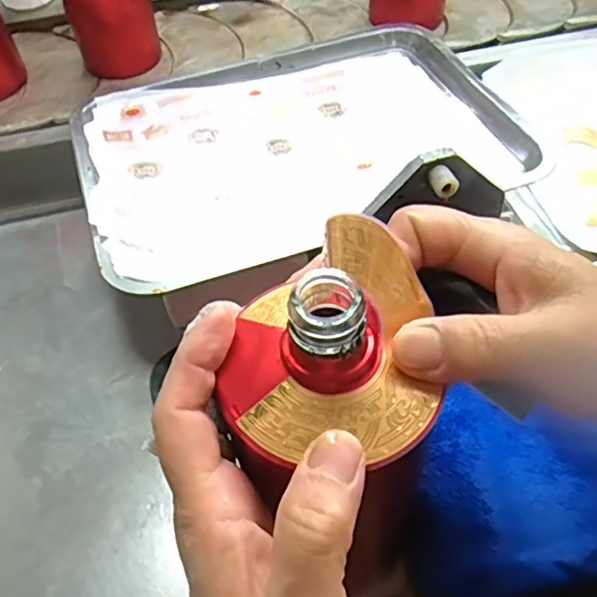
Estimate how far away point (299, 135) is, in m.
0.48
